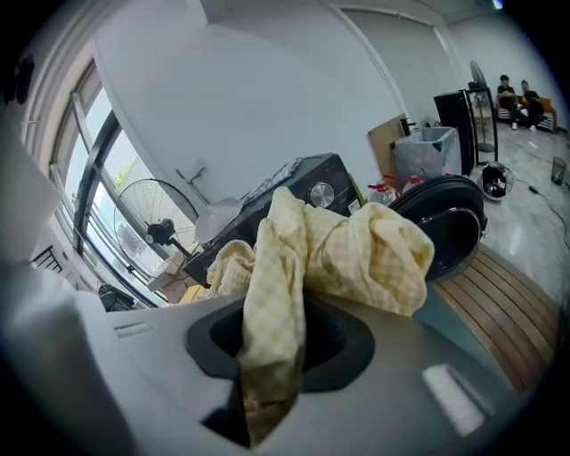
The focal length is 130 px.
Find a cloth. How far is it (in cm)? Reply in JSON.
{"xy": [286, 171], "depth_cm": 41.4}
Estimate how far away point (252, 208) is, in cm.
35.4
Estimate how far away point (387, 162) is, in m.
1.038
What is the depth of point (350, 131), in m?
0.900
